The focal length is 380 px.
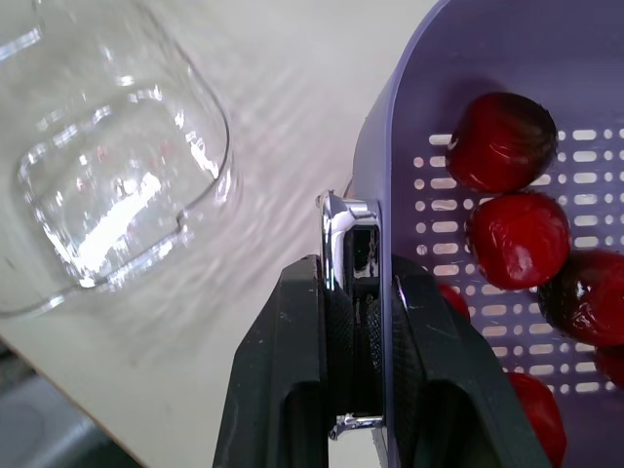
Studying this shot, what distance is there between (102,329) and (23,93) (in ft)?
0.562

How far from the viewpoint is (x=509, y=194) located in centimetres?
12.1

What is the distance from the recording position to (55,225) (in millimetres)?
245

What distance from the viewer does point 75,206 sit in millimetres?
247

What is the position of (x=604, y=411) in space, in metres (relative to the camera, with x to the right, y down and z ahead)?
(0.104, 0.064, 0.135)

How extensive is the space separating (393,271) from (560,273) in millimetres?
81

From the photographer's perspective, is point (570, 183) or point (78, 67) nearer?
point (570, 183)

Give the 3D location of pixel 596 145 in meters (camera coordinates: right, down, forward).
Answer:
(0.103, -0.032, 0.139)

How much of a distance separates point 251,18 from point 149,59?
0.079 metres

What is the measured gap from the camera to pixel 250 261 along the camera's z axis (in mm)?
244

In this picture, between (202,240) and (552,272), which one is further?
(202,240)

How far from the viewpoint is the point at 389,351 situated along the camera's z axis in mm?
69

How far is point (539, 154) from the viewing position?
0.114m

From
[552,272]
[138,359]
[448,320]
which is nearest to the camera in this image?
[448,320]

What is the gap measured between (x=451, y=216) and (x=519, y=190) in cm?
2.3

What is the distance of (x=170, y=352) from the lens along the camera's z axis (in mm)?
234

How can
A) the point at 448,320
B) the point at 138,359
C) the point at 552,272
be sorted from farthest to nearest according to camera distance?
the point at 138,359 > the point at 552,272 > the point at 448,320

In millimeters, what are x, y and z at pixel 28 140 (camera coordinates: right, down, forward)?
(-191, -62, 253)

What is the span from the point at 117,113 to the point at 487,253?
0.828 ft

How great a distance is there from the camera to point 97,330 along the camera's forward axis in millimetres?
235

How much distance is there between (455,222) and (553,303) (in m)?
0.042

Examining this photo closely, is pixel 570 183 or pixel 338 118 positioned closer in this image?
pixel 570 183

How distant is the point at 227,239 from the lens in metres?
0.242
